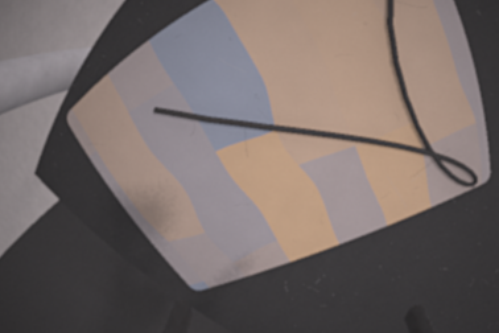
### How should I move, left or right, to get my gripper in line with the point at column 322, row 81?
Right

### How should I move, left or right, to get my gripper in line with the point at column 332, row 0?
Right

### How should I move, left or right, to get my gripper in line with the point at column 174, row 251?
Left

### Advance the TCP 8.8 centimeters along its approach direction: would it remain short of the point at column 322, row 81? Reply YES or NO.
YES

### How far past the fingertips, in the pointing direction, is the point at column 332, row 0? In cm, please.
Roughly 16.1 centimeters

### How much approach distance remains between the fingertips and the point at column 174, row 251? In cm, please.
Roughly 17.3 centimeters

